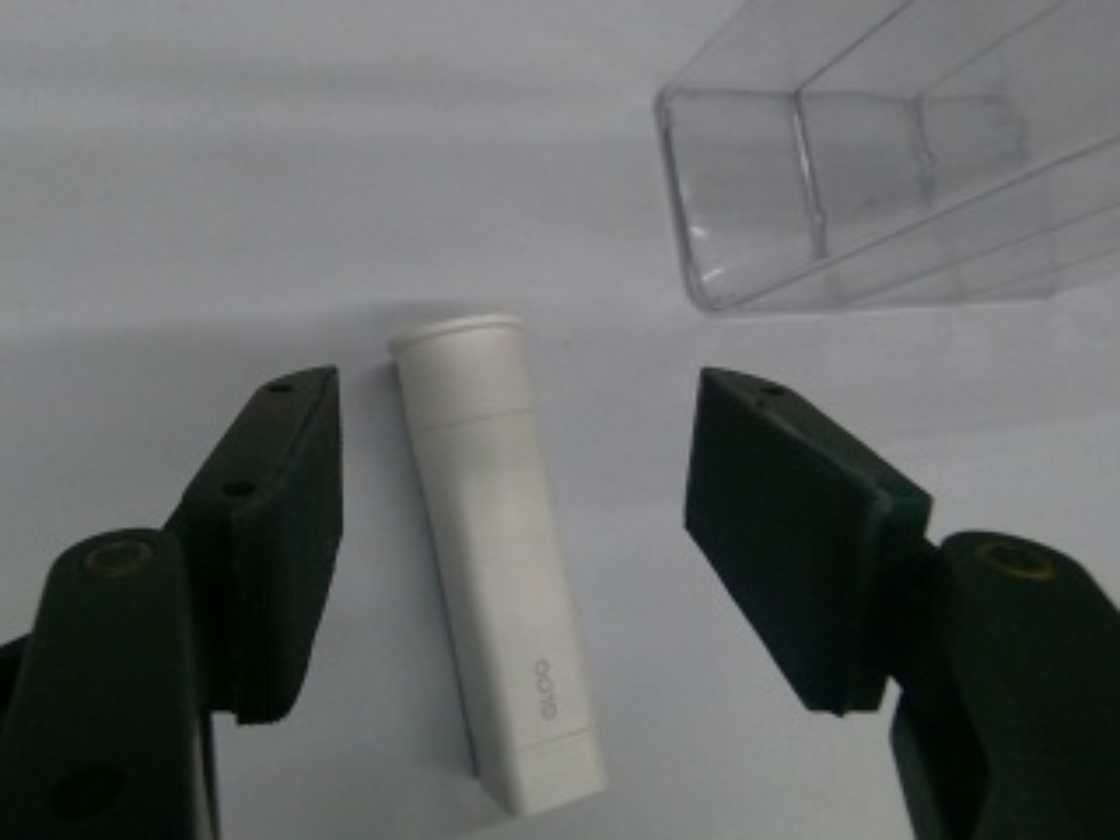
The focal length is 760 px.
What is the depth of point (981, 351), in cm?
20.7
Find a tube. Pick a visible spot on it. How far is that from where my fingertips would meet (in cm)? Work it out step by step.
Where the fingertips would meet: at (533, 434), depth: about 11.2 cm
Tube: at (505, 565), depth: about 13.7 cm
Ahead = object depth - fingertip depth = 13.7 - 11.2 = 2.5 cm
Right of the fingertips: about -0.3 cm
Down from the fingertips: about 2.4 cm
Distance = sqrt(ahead^2 + right^2 + down^2) = sqrt(2.5^2 + (-0.3)^2 + 2.4^2) = 3.5 cm
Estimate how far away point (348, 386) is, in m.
0.15
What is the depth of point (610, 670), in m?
0.16
